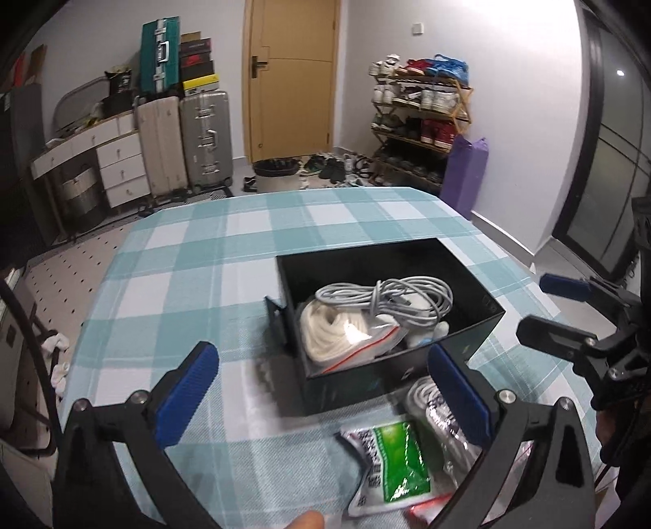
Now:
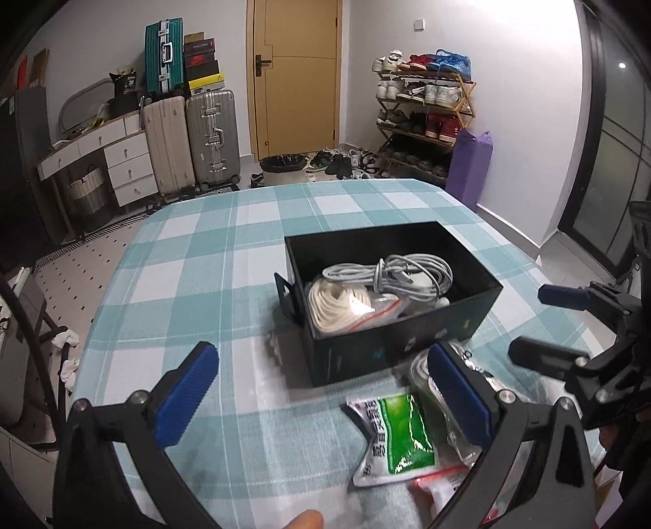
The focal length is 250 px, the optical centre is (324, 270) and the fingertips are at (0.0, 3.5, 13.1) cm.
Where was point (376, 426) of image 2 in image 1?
[371, 457]
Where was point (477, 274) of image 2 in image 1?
[478, 295]
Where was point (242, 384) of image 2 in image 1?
[232, 411]
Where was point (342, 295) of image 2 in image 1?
[337, 320]
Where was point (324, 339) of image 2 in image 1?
[318, 367]
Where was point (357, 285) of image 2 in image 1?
[353, 310]
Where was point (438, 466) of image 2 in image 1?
[434, 493]
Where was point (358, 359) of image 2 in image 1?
[353, 389]
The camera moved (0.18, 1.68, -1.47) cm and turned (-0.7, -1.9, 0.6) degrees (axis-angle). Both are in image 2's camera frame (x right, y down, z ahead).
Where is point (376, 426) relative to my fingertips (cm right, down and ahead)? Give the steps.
In image 1: (371, 457)
Lens distortion: too large to triangulate
Estimated depth ≈ 15.2 cm
Right of the camera ≈ 3.8 cm
Down from the camera ≈ 11.3 cm
From the fingertips = (right, down, depth) - fingertips = (3.8, 11.3, 15.2) - (0.0, 3.5, 13.1) = (3.8, 7.8, 2.1) cm
Between the fingers? no
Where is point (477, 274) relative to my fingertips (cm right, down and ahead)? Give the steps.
In image 1: (478, 295)
Lens distortion: too large to triangulate
Estimated depth ≈ 21.3 cm
Right of the camera ≈ 15.2 cm
Down from the camera ≈ 0.4 cm
From the fingertips = (right, down, depth) - fingertips = (15.2, 0.4, 21.3) - (0.0, 3.5, 13.1) = (15.2, -3.1, 8.2) cm
Between the fingers? no
